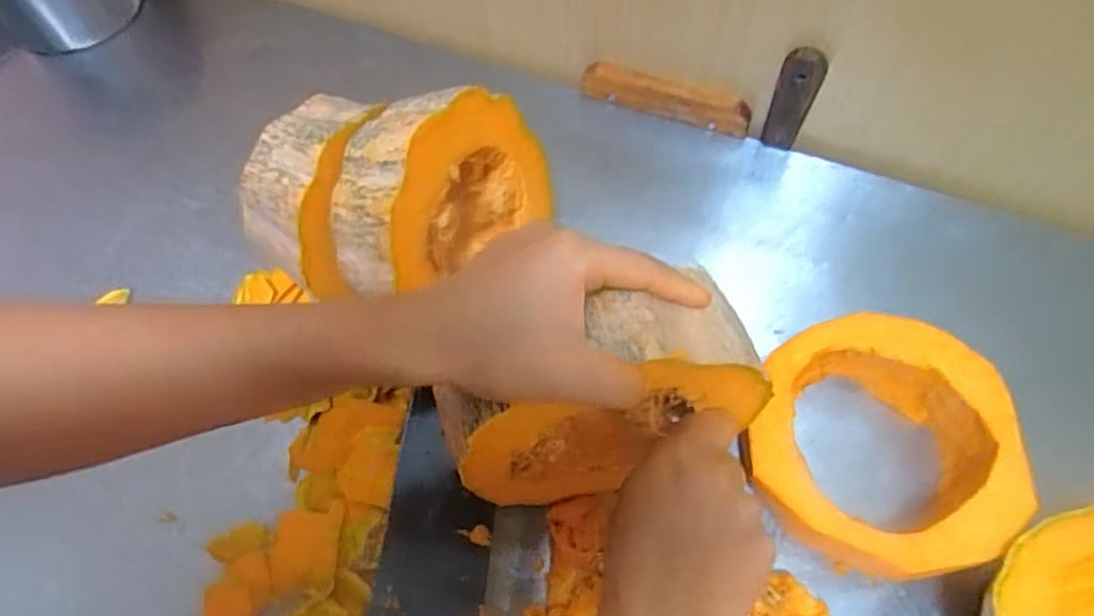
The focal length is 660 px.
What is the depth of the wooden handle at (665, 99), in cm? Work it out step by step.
Endpoints: (583, 73), (750, 119)
Physical span ≈ 15.1 cm
Apparent span = √((750 - 583)² + (119 - 73)²) = 173 px
Depth = focal length · physical span / apparent span = 660 · 15.1 / 173 = 57.6 cm
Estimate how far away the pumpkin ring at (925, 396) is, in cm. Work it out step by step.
Endpoints: (750, 453), (1028, 453)
Physical span ≈ 17.2 cm
Apparent span = 1028 - 750 = 278 px
Depth = focal length · physical span / apparent span = 660 · 17.2 / 278 = 40.8 cm
